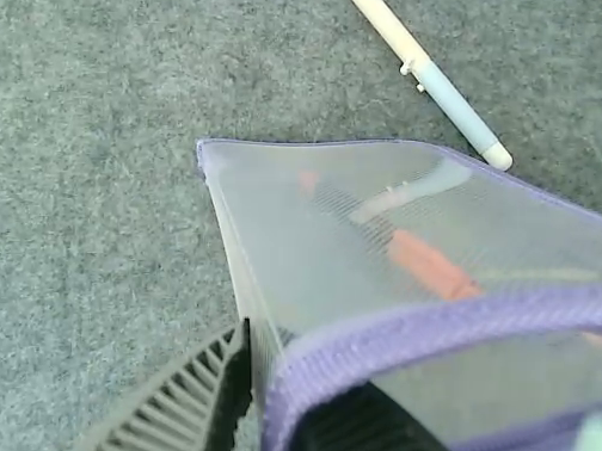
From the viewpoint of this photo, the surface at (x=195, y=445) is 8.8 centimeters away.
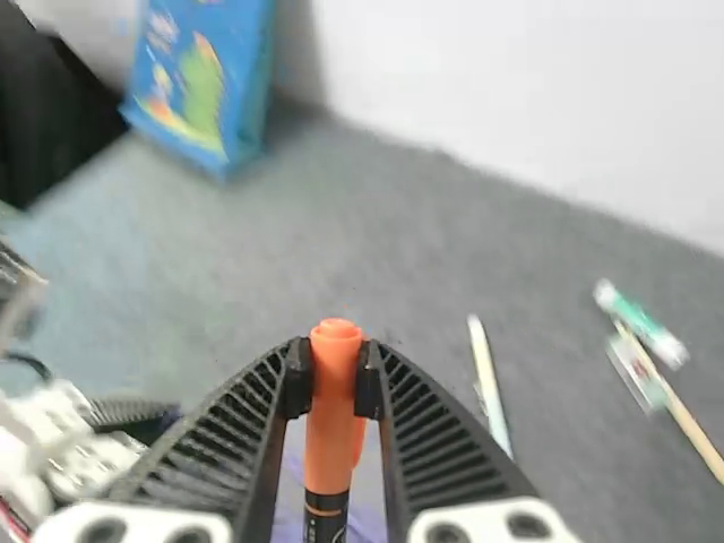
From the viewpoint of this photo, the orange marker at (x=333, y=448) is 13.9 centimeters away.
